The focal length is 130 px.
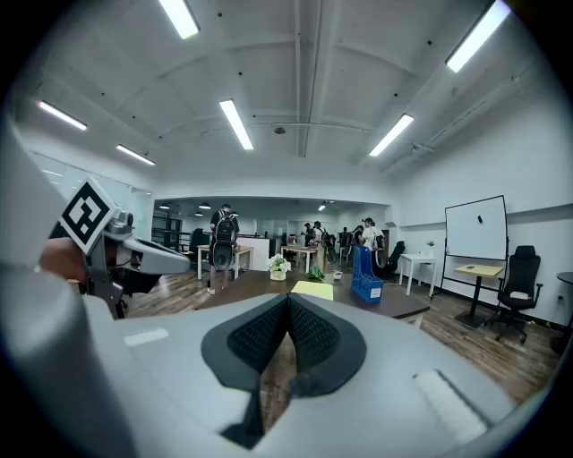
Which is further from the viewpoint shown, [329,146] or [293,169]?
[293,169]

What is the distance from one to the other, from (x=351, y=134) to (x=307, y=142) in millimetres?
1038

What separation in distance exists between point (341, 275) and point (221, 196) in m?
3.741

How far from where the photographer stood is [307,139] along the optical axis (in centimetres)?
280.6

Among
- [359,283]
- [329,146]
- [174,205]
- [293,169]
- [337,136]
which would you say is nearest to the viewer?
[359,283]

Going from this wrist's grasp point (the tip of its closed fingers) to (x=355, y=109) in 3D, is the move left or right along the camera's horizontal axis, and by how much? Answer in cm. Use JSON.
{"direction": "right", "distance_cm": 123.9}

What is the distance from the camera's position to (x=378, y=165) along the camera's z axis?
3.363 m

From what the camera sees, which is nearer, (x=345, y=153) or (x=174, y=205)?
(x=345, y=153)

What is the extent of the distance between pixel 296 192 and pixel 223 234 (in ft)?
7.344

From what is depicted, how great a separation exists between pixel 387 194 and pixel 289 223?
3510mm

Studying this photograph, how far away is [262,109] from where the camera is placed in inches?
86.41

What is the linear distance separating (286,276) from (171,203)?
245.12 inches

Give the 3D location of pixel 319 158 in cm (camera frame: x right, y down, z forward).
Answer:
(85.0, -193.7, 354.5)

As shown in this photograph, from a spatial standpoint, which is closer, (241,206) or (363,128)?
(363,128)

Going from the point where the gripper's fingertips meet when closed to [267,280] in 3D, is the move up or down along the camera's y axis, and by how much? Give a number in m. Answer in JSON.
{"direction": "down", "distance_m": 0.368}

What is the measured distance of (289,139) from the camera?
308.4 cm

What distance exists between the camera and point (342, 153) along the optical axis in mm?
3306

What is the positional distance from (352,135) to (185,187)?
4.996 m

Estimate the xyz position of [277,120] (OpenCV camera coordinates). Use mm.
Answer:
(-243, -2306, 2464)

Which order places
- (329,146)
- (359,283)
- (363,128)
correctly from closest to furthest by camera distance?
(359,283)
(363,128)
(329,146)

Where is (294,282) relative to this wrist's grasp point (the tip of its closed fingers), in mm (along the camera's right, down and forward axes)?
(45, 382, 905)

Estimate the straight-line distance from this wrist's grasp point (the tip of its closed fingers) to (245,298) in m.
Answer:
0.714

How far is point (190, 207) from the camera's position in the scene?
4.624 meters

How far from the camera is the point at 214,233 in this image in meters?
1.951

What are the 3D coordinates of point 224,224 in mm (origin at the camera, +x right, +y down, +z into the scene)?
(-999, -43, 1957)

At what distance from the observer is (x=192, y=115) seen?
7.080ft

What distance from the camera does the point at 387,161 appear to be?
10.097 ft
